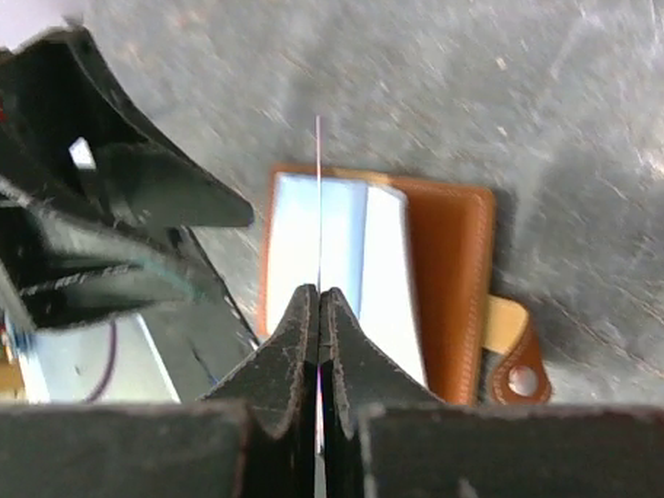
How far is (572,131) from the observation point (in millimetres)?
197

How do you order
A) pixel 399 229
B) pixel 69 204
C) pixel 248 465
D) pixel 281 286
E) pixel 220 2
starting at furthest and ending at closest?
pixel 220 2 > pixel 281 286 > pixel 399 229 > pixel 69 204 > pixel 248 465

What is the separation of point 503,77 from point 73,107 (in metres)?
0.192

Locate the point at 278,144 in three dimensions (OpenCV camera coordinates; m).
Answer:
(-0.032, -0.062, 0.337)

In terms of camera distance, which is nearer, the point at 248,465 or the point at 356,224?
the point at 248,465

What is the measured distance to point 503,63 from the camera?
217mm

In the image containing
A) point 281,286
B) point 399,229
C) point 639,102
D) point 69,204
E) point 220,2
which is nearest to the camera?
point 639,102

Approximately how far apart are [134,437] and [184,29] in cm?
44.5

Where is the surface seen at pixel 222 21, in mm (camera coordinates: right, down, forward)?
(-75, -156, 383)

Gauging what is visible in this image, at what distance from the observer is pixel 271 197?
34.2cm

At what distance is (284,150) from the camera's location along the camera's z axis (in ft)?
1.089

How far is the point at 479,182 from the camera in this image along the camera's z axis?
0.229 metres

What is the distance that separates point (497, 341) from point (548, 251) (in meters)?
0.040

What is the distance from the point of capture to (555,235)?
8.04 inches

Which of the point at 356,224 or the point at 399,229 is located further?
the point at 356,224

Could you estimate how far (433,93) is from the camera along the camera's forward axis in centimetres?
24.4

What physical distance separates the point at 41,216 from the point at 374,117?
0.499 ft

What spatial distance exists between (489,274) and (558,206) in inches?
1.45

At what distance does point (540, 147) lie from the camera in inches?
8.14

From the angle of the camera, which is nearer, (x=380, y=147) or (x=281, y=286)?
(x=380, y=147)

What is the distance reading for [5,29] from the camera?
64.7 centimetres

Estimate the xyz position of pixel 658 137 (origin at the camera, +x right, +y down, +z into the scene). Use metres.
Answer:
(0.102, -0.035, 0.176)

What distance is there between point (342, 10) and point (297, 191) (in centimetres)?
9.6
